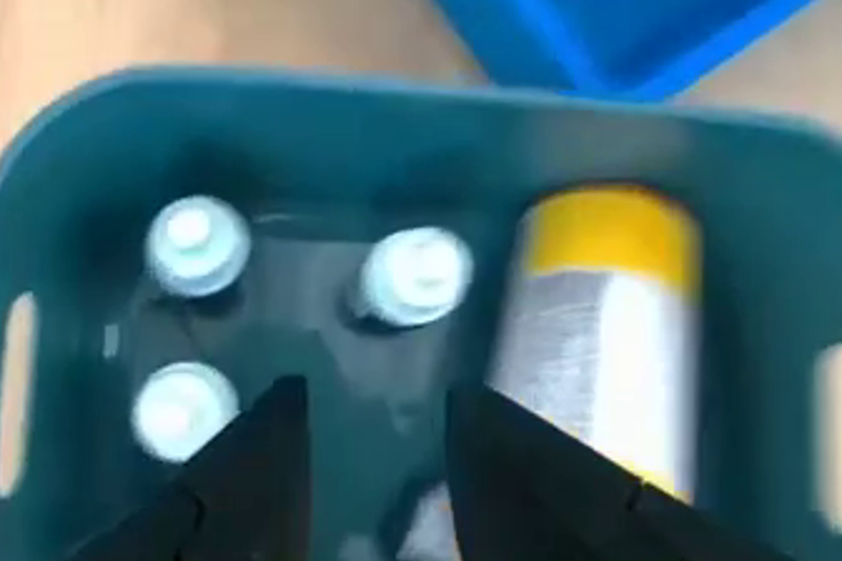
Input: Give me the range from the camera to the teal bin seen at (x=349, y=159). I need it in millimeters.
Output: 153 millimetres
Input: What depth would a depth sensor at the camera report for the small white-capped bottle seen at (x=199, y=239)? I need it in millimeters.
Output: 140 millimetres
Input: the small white-capped bottle seen at (x=199, y=239), width
I need it in millimeters.
Output: 18 millimetres
